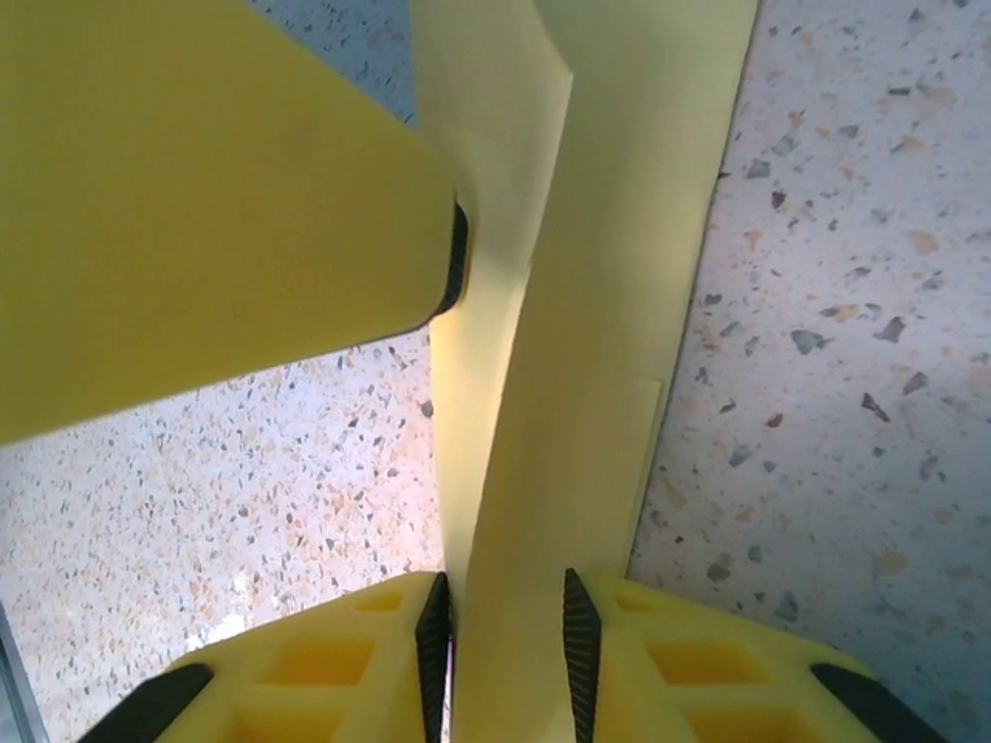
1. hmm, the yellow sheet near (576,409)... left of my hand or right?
right
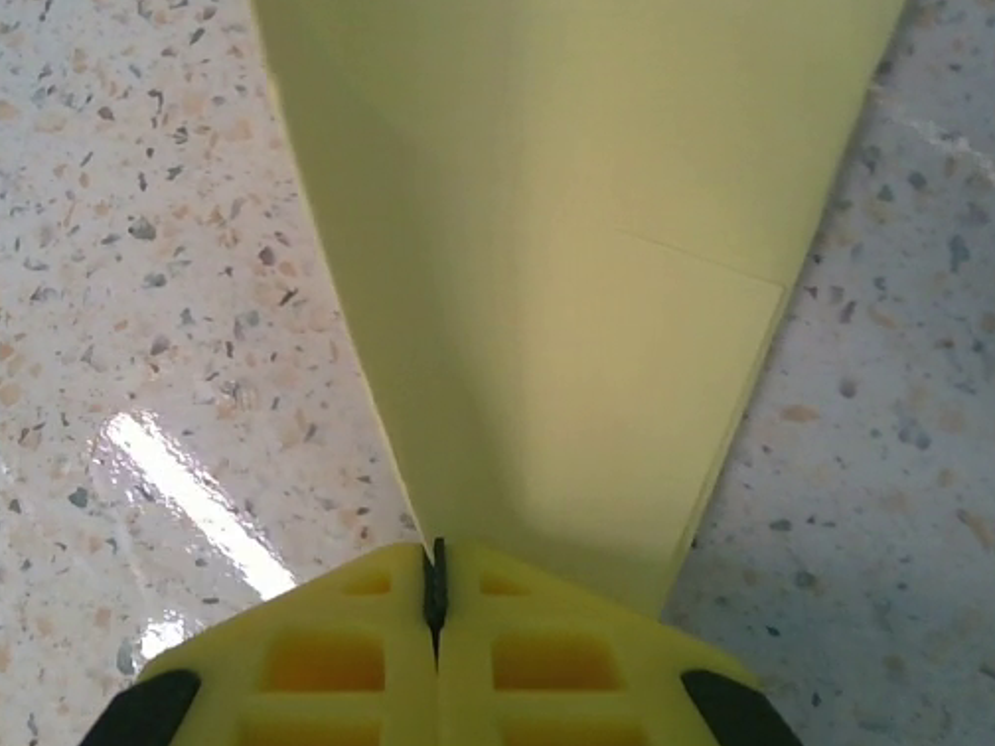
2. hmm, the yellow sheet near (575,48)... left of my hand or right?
right
